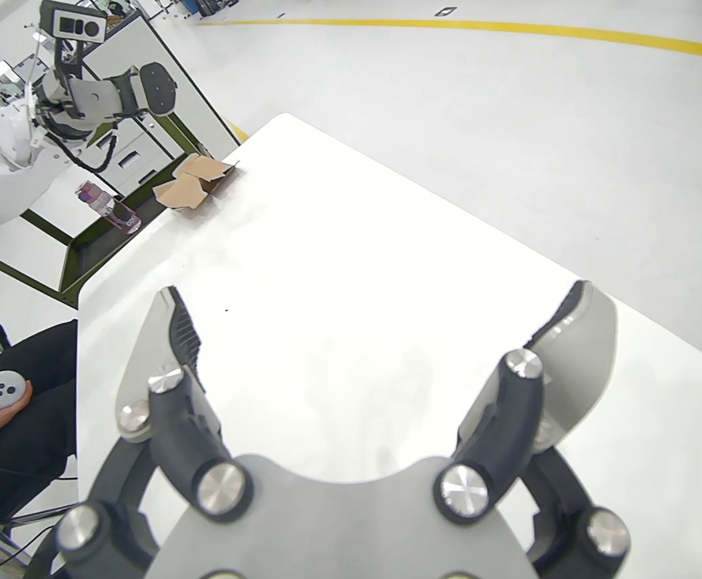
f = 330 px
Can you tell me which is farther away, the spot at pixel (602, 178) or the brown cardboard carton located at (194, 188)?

The spot at pixel (602, 178)

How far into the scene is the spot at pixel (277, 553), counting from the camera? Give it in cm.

5.2 centimetres

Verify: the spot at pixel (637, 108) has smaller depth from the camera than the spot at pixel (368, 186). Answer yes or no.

No

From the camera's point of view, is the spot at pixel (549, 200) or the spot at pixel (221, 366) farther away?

The spot at pixel (549, 200)

